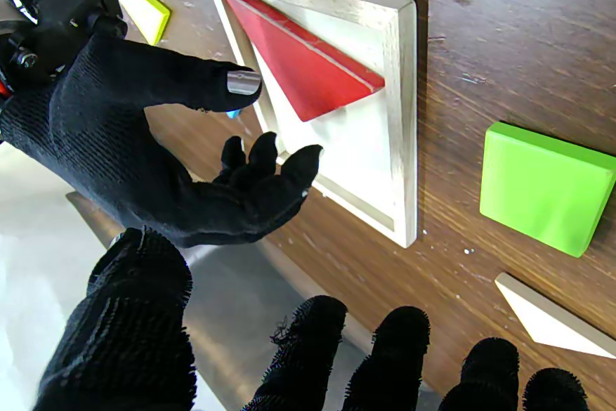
Teleop here, how wide is the green square so I can set the jaws?
Answer:
5.0 centimetres
What distance separates the red triangle at (x=324, y=80) from the camera?
Answer:
21.8 centimetres
Which is nearest the camera out of the green square and the white triangle at (x=555, y=328)?
Answer:
The green square
